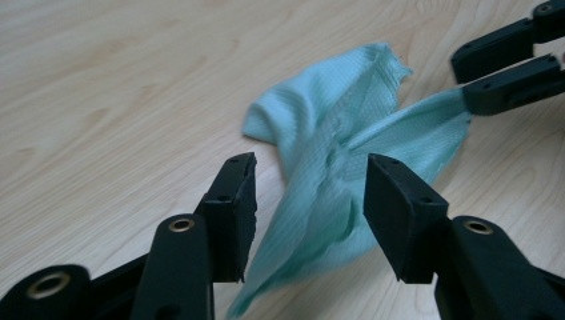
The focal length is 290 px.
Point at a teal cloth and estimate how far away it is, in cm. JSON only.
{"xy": [324, 236], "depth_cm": 14.0}
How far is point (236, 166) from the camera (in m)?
0.10
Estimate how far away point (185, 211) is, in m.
0.17
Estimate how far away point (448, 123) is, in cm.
19.2
